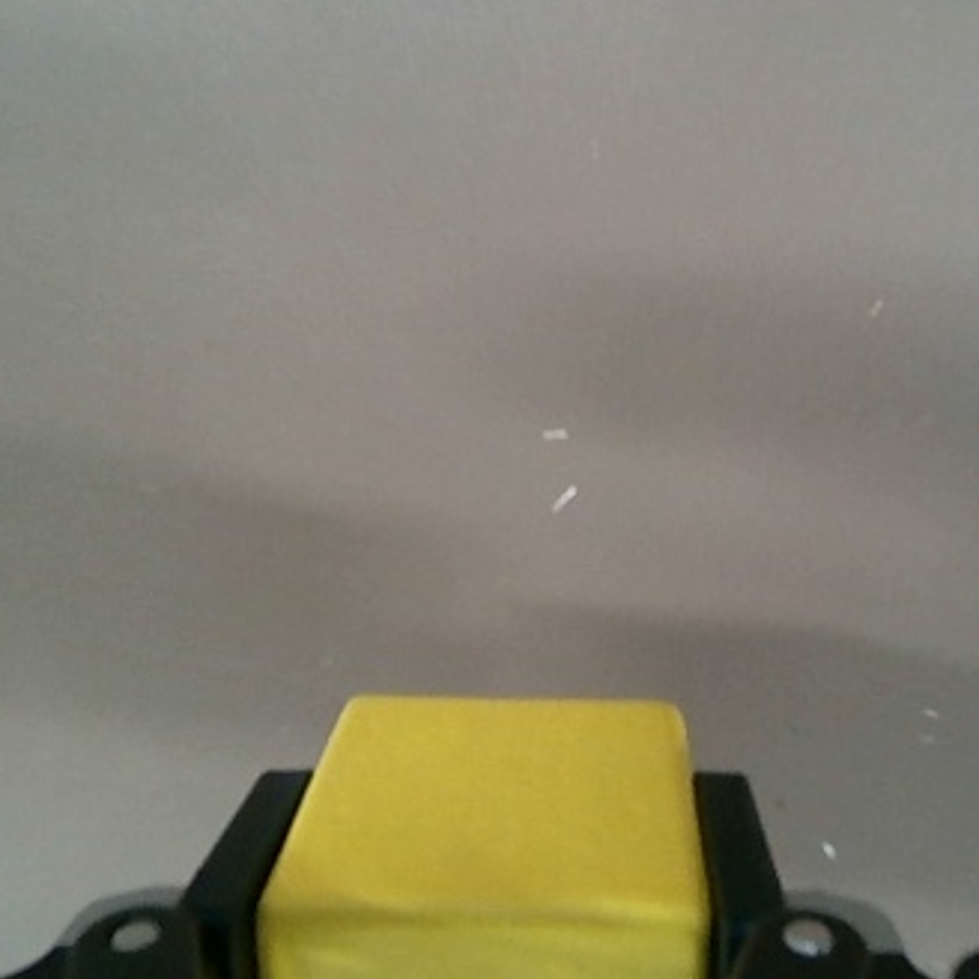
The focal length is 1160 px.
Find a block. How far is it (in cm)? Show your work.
Location: (482, 905)
Endpoints: (258, 911), (708, 911)
Apparent size = 708 - 258 = 450 px
Physical size ~ 4.9 cm
Depth = focal length * physical size / apparent size = 1160 * 4.9 / 450 = 12.6 cm
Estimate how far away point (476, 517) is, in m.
0.24
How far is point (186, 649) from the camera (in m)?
0.25
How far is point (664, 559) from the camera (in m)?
0.24
